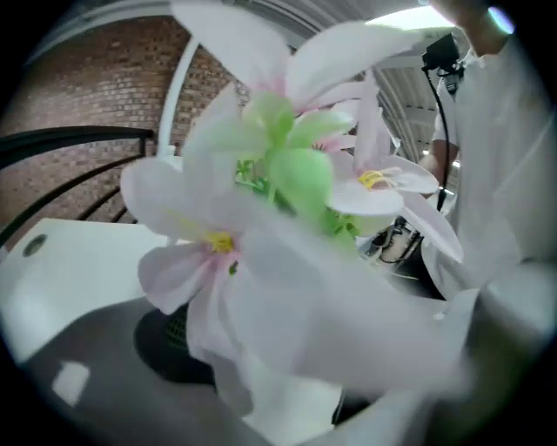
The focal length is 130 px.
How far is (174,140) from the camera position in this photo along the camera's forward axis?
1.027 meters

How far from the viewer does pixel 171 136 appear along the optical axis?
992 millimetres
